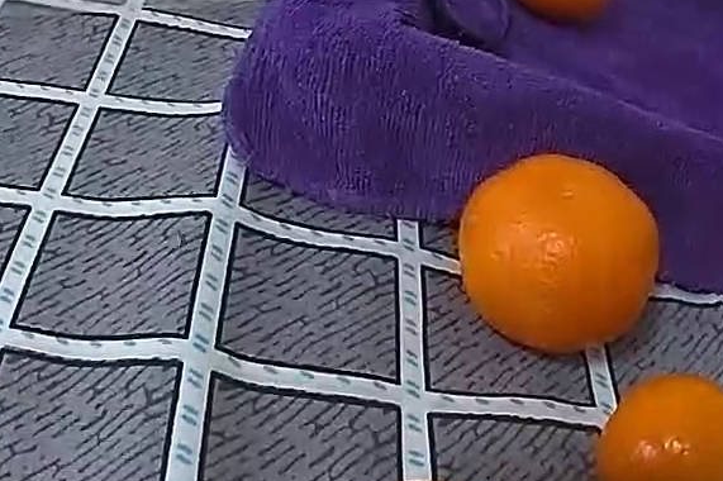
**Question:** If the smaller orange @ (678, 446) tows the large orange @ (559, 246) behind it, which way is the pair heading in the image, left or right?
**Answer:** Right

**Question:** As the camera sees it, on which side, left or right, is the smaller orange @ (678, 446) free to be touched without a sideways swipe also catching the large orange @ (559, 246)?
**Answer:** Right

